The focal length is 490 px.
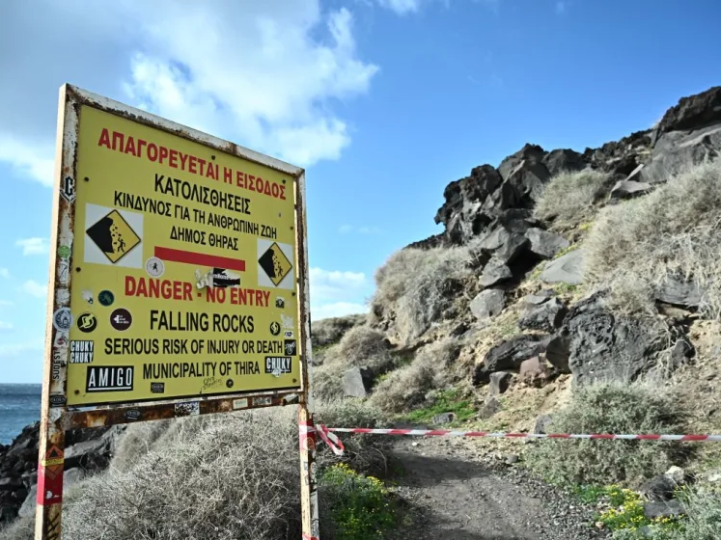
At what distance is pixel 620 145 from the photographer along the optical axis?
69.1ft

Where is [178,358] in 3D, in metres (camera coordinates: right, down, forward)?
(-1.11, 0.54, 3.01)

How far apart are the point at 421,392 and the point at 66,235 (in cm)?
996

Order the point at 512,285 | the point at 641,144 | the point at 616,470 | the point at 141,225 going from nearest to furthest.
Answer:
the point at 141,225 < the point at 616,470 < the point at 512,285 < the point at 641,144

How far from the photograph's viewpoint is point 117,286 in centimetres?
281

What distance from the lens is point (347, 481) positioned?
5.36 m

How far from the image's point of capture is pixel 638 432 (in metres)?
6.02

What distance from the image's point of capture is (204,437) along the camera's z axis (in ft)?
17.1

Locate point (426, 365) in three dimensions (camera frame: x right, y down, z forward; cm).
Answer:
(165, 240, 1217)

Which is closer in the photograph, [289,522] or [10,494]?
[289,522]

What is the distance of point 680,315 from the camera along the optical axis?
304 inches

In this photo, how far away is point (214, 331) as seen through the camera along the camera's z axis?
3229 mm

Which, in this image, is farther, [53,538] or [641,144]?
[641,144]

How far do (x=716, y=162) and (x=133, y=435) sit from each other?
40.7 ft

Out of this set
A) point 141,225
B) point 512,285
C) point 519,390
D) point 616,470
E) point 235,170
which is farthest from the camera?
point 512,285

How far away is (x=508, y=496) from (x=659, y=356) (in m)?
3.47

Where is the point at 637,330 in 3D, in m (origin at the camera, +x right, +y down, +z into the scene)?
(4.52, 0.98, 7.80)

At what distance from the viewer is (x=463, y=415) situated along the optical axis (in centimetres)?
993

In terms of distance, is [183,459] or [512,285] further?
[512,285]

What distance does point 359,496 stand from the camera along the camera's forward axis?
525cm

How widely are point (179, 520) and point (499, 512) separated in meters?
3.44

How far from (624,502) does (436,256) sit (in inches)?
537

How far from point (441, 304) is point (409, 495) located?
9920 millimetres
